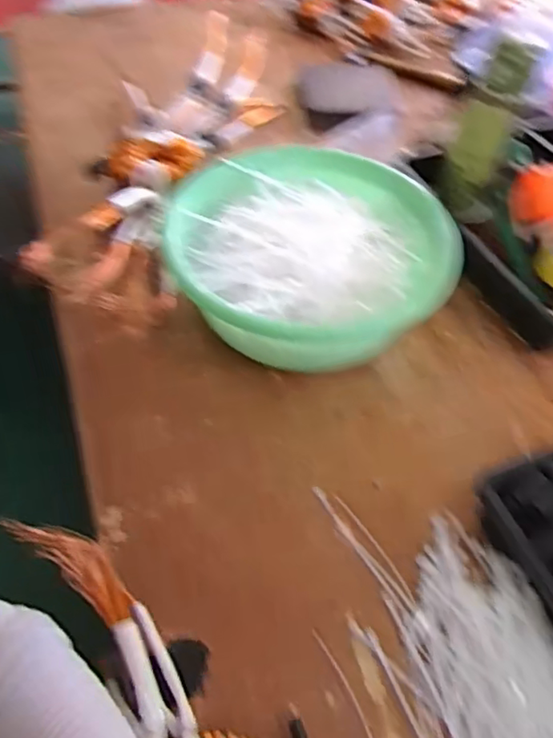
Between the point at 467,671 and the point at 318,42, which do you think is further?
the point at 318,42

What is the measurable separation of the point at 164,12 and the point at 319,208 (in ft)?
2.76

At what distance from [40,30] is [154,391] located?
93.6cm

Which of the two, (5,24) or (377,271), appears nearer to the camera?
(377,271)

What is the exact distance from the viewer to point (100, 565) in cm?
48.2

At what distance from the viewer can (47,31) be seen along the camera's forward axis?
116.7 centimetres

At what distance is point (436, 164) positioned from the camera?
2.752 feet

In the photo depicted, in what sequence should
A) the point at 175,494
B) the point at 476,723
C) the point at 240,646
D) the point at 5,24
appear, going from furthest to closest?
the point at 5,24, the point at 175,494, the point at 240,646, the point at 476,723

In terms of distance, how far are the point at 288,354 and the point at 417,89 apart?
2.379 ft

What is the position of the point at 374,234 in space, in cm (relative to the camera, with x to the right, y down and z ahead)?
(11.3, -15.5, 68.4)

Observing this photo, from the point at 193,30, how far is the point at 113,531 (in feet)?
3.35

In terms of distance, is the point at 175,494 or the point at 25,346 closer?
the point at 175,494

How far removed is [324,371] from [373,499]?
155 millimetres

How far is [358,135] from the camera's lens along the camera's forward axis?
84.0cm

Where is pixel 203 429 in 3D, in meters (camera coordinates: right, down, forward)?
(-0.076, 0.063, 0.618)

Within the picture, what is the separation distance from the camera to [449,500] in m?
0.57

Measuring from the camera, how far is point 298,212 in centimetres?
69.4

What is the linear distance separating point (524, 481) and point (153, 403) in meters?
0.37

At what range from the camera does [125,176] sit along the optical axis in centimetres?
75.1

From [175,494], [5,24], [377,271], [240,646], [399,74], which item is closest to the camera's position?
[240,646]

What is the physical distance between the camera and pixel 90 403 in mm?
620

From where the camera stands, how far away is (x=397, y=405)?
64.3 cm

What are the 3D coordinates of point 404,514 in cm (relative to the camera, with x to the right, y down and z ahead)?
(12.2, 13.9, 56.6)
